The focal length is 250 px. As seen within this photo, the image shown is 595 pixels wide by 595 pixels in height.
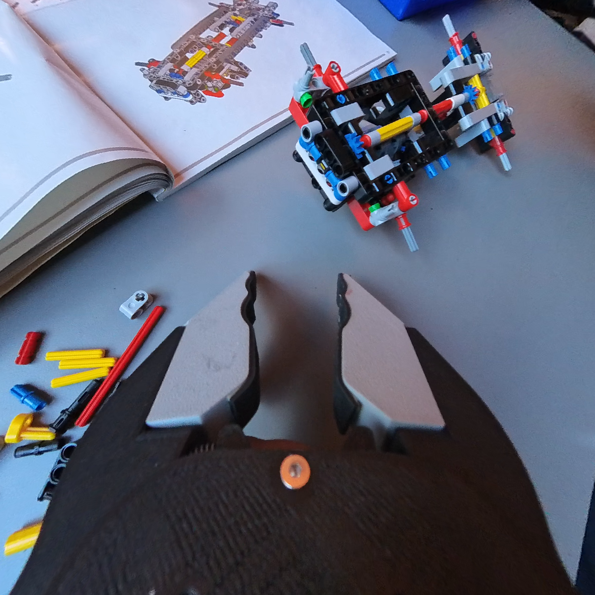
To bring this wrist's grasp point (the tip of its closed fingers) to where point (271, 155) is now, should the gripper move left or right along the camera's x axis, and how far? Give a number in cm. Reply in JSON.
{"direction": "left", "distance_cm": 1.9}

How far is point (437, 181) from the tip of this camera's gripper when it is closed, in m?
0.160

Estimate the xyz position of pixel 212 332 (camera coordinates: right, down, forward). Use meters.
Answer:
(-0.031, 0.013, 0.090)

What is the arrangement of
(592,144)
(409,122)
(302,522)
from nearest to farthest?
(302,522)
(409,122)
(592,144)

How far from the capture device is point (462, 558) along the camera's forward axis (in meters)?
0.040

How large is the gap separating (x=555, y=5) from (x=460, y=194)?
1.412 ft

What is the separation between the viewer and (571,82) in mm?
312

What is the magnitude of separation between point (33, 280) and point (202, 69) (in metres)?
0.183

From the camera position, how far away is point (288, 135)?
193mm

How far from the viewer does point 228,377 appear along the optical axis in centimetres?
7.3

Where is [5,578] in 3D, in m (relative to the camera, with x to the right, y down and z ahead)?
(-0.116, 0.111, 0.099)

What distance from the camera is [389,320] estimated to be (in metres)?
0.095

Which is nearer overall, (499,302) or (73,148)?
(73,148)

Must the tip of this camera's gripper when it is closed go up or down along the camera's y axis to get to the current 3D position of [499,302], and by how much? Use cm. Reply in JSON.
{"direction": "down", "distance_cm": 1.9}

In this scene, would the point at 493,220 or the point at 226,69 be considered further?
the point at 493,220

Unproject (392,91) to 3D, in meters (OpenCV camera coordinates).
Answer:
(0.056, -0.122, 0.147)

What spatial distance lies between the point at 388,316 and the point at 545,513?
0.180 m

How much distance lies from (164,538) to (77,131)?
0.532 ft

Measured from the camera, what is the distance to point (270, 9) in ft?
0.730

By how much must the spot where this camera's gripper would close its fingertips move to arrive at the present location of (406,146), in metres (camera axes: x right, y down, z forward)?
(0.069, -0.081, 0.007)

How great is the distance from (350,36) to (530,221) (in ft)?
0.789

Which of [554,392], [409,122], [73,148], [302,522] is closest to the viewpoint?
[302,522]

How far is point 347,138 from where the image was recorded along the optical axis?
127mm

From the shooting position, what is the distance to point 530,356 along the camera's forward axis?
18.4 cm

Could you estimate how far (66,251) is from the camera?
137 millimetres

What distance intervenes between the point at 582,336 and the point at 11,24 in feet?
1.430
